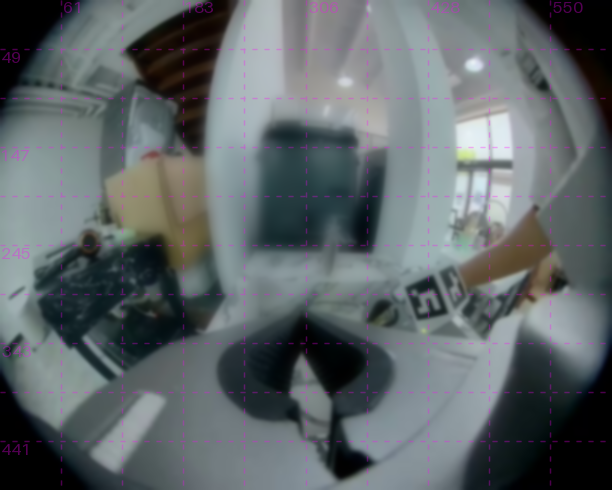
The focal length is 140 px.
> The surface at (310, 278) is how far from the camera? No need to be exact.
About 40 cm
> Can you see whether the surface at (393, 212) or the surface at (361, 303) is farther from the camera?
The surface at (393, 212)
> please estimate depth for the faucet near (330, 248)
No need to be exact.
About 38 cm
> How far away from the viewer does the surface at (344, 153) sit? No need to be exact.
About 66 cm
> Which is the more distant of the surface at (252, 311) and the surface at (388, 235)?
The surface at (388, 235)
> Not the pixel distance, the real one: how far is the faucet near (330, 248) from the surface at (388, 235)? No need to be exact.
About 38 cm
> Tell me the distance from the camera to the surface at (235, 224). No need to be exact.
About 77 cm
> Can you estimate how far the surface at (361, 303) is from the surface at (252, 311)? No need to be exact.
About 32 cm
